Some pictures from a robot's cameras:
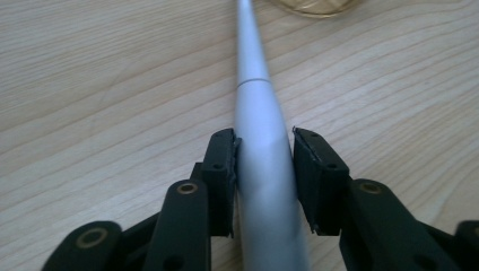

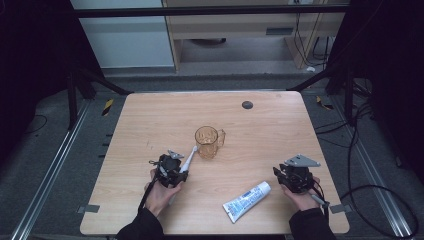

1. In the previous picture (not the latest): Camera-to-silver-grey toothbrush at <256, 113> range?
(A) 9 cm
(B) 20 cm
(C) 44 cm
A
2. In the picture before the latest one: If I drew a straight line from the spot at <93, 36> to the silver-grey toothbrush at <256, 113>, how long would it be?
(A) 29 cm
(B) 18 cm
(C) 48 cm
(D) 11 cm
D
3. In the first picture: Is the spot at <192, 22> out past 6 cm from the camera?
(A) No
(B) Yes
B
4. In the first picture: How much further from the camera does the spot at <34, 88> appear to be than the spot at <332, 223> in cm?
5 cm
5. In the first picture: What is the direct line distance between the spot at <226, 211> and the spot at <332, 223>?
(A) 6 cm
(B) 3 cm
B
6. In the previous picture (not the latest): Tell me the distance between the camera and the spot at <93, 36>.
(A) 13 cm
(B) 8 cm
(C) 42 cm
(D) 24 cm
A
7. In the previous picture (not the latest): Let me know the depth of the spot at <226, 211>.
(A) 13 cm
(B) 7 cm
B
